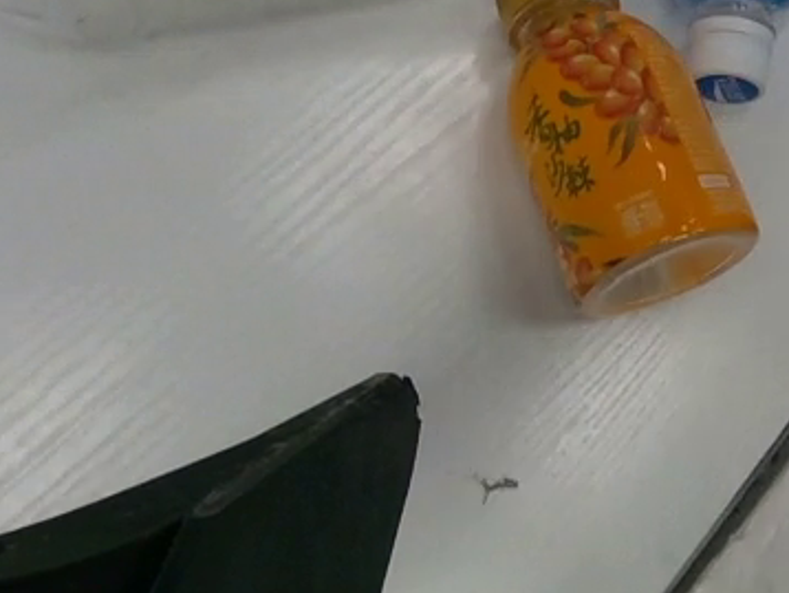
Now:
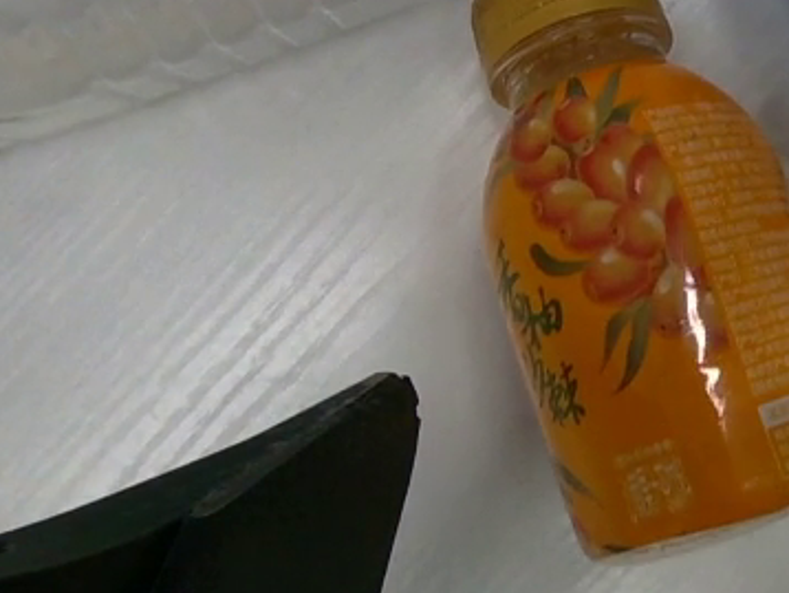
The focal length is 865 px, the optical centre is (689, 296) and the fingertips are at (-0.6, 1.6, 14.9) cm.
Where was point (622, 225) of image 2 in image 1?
[618, 78]
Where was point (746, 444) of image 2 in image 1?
[693, 193]
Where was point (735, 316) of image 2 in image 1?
[681, 130]
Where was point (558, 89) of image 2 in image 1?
[567, 17]
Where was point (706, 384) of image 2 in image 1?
[669, 160]
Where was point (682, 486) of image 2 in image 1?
[657, 214]
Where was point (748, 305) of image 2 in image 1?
[688, 127]
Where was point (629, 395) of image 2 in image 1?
[624, 168]
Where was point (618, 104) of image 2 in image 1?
[608, 21]
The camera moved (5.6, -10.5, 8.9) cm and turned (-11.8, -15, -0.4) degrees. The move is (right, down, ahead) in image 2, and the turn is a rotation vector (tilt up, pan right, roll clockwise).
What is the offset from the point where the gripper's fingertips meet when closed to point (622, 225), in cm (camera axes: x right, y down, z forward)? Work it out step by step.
Match in image 1: (618, 78)
Lens distortion: small
With the camera's turn undone = (618, 78) rotated by (11.8, 15, 0.4) degrees = (853, -130)
Shift in y = -130 - 225 = -355 px
Pixels from centre = -130 - 296 = -426 px
Depth = (focal length * move down - pixels from centre * move ahead) / shift = (865 * (-10.5) - (-426) * 8.9) / (-355) = (-9082.5 - (-3791.4)) / (-355) = -5291.1 / (-355) = 14.9 cm
Right of the camera = (x - centre x) * depth / focal length = (622 - 689) * 14.9 / 865 = -1.2 cm
Down from the camera = (y - centre y) * depth / focal length = (225 - 296) * 14.9 / 865 = -1.2 cm
Offset = (right, down, depth) - fingertips = (-1.2, -1.2, 14.9) - (-0.6, 1.6, 14.9) = (-0.6, -2.8, 0.0) cm
Would closing now pinch that exact spot? no
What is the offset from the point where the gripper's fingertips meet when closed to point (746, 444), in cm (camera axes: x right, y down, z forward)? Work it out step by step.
Match in image 1: (693, 193)
Lens distortion: small
With the camera's turn undone = (693, 193) rotated by (11.8, 15, 0.4) degrees = (933, -3)
Shift in y = -3 - 444 = -447 px
Pixels from centre = -3 - 296 = -299 px
Depth = (focal length * move down - pixels from centre * move ahead) / shift = (865 * (-10.5) - (-299) * 8.9) / (-447) = (-9082.5 - (-2661.1)) / (-447) = -6421.4 / (-447) = 14.4 cm
Right of the camera = (x - centre x) * depth / focal length = (746 - 689) * 14.4 / 865 = 0.9 cm
Down from the camera = (y - centre y) * depth / focal length = (444 - 296) * 14.4 / 865 = 2.5 cm
Offset = (right, down, depth) - fingertips = (0.9, 2.5, 14.4) - (-0.6, 1.6, 14.9) = (1.5, 0.9, -0.5) cm
Would closing now pinch that exact spot? yes
